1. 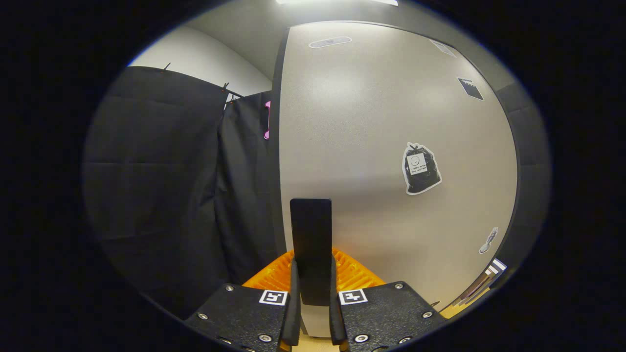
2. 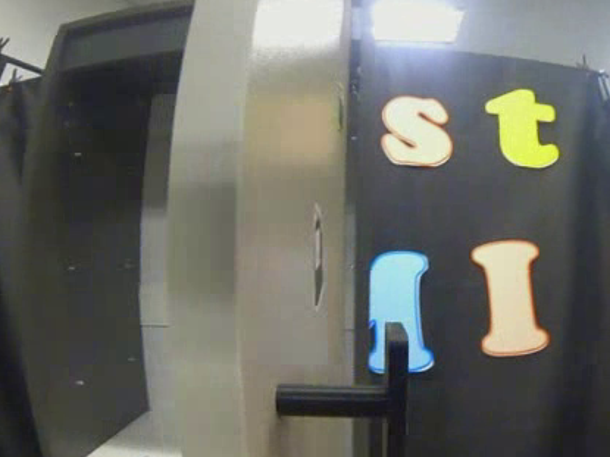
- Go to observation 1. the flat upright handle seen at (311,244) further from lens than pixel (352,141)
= Nope.
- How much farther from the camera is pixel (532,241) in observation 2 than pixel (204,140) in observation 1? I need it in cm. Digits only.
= 34.4
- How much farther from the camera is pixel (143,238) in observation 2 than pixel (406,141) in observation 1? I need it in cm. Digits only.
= 65.9
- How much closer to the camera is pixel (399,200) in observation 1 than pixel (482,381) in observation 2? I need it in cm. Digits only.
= 93.5
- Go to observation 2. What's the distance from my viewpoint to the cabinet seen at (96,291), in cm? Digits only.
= 63.0
